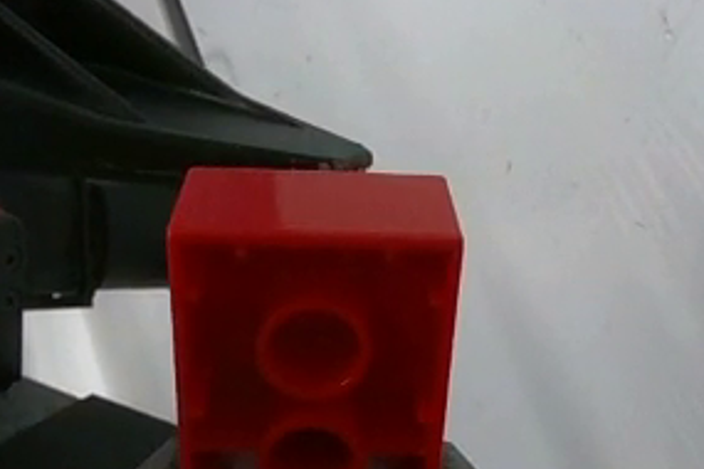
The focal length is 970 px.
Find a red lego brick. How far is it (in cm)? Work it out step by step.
Location: (310, 403)
Opposite edges: (179, 409), (445, 412)
Size in the image = sqrt((445 - 179)^2 + (412 - 409)^2) = 266 px
Physical size ≈ 3.1 cm
Distance from the camera = focal length * physical size / size in the image = 970 * 3.1 / 266 = 11.3 cm
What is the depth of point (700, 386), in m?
0.27
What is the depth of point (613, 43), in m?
0.29
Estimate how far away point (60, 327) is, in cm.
89.2
